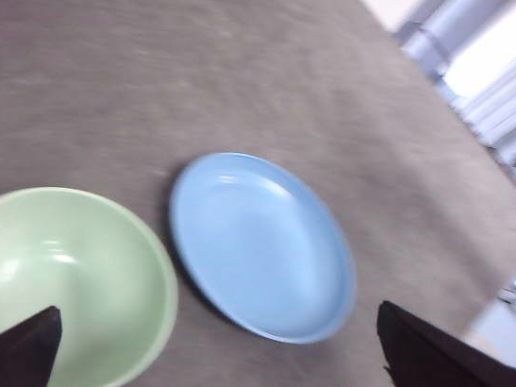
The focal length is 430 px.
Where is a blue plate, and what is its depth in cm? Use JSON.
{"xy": [261, 244], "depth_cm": 42.9}
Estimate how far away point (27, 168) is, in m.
0.353
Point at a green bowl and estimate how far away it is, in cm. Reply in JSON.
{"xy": [39, 247], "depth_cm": 31.1}
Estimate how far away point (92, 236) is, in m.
0.325
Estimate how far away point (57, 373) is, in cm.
26.6
